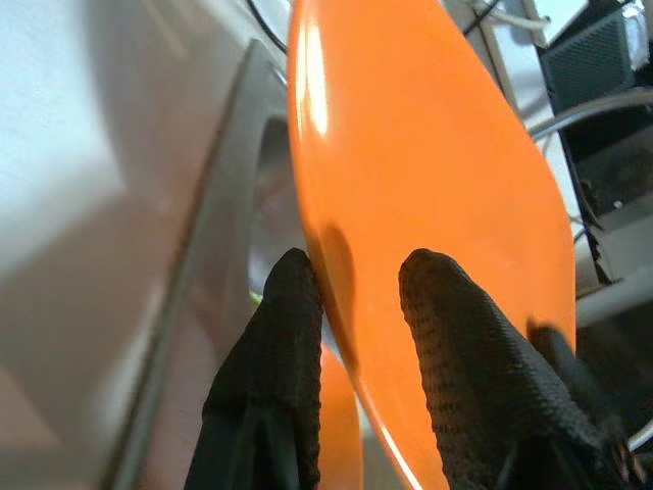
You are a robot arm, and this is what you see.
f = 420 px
Prompt: Compute the depth of point <622, 289> in camera coordinates. Give it in m. Round it.
Response: roughly 0.59 m

Prompt: How far away from the viewer does point <120, 419> sit? Give it in m. Round it.
Response: roughly 0.10 m

Prompt: At what distance from the camera does point <94, 118> appear? Give it in m. Round it.
Response: roughly 0.14 m

Prompt: What distance is point <152, 393> from the camera at? Give it in m. Round it.
Response: roughly 0.10 m

Prompt: From this vantage point, how far off is point <349, 140>? Give it in m. Round it.
Response: roughly 0.14 m

Prompt: What's the camera depth reading for point <115, 309>? Give it in m. Round it.
Response: roughly 0.11 m

Prompt: How far is point <231, 79> from me, looking through this camera? Give it in m. Round it.
Response: roughly 0.28 m

